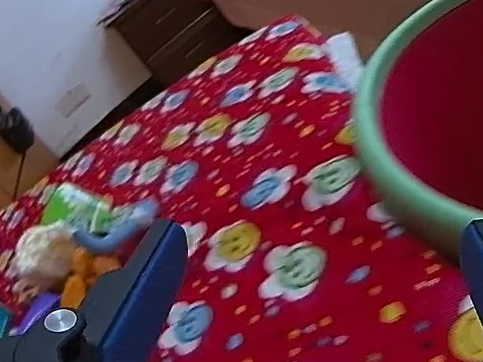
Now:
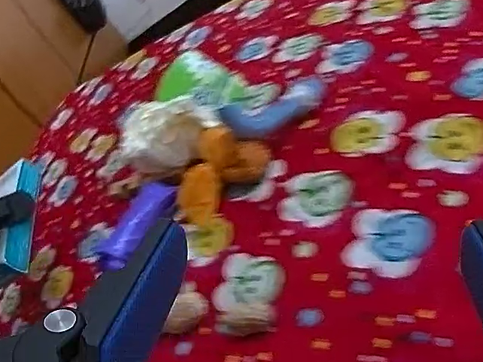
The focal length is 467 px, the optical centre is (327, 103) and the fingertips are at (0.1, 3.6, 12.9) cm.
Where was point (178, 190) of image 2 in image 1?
[61, 297]
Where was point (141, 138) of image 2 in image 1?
[31, 258]
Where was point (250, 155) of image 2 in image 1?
[102, 267]
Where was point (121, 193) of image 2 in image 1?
[26, 301]
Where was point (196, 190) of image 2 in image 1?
[71, 295]
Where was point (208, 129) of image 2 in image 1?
[77, 248]
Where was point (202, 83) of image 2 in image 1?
[75, 210]
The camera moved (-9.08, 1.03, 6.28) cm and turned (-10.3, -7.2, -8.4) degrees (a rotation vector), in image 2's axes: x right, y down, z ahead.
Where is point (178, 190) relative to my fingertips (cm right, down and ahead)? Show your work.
Match in image 1: (61, 297)
Lens distortion: too large to triangulate
Depth ≈ 28.2 cm
Right of the camera ≈ -9.5 cm
Down from the camera ≈ 5.6 cm
Offset = (right, down, depth) − fingertips = (-9.5, 5.6, 28.2) − (0.1, 3.6, 12.9) = (-9.6, 2.0, 15.3) cm
Between the fingers? no
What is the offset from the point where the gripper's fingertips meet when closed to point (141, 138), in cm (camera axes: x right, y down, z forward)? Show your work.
Match in image 1: (31, 258)
Lens distortion: too large to triangulate
Depth ≈ 28.5 cm
Right of the camera ≈ -12.1 cm
Down from the camera ≈ 2.3 cm
Offset = (right, down, depth) − fingertips = (-12.1, 2.3, 28.5) − (0.1, 3.6, 12.9) = (-12.2, -1.3, 15.6) cm
Between the fingers? no
